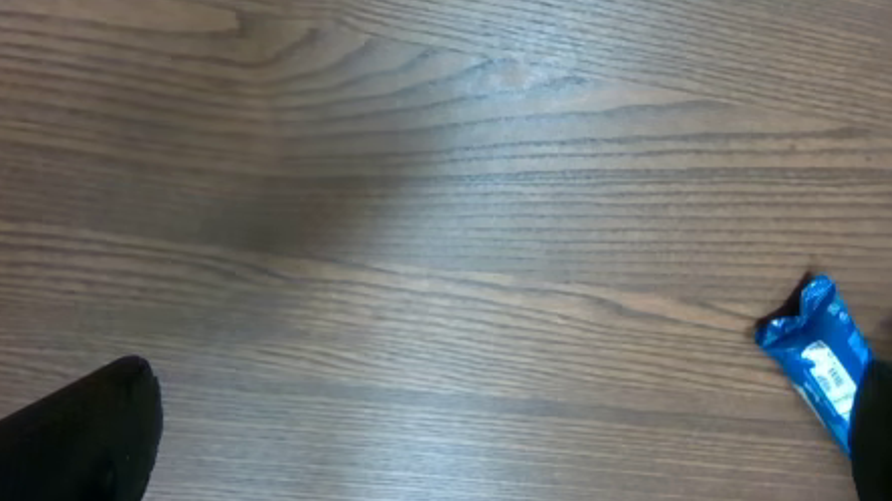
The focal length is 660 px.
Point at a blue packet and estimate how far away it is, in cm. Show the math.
Location: (808, 335)
Opposite edges: (798, 390), (862, 338)
Size in the image = sqrt((862 - 798)^2 + (390 - 338)^2) = 82 px
Real size: about 5.1 cm
Depth = focal length * real size / size in the image = 660 * 5.1 / 82 = 41.0 cm
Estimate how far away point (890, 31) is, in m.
0.399
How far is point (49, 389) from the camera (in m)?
0.342
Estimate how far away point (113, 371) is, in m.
0.086
